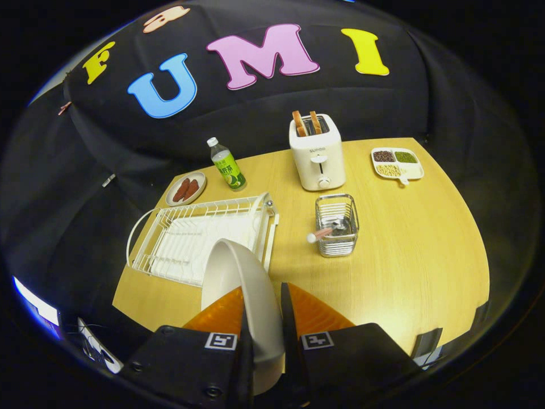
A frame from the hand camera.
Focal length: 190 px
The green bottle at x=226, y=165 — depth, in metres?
Roughly 0.524 m.
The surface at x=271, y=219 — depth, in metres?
Roughly 0.476 m.
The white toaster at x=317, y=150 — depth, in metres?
Roughly 0.395 m.
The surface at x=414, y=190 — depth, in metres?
Roughly 0.392 m.
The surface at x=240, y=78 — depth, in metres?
Roughly 0.525 m.
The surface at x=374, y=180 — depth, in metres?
Roughly 0.463 m.
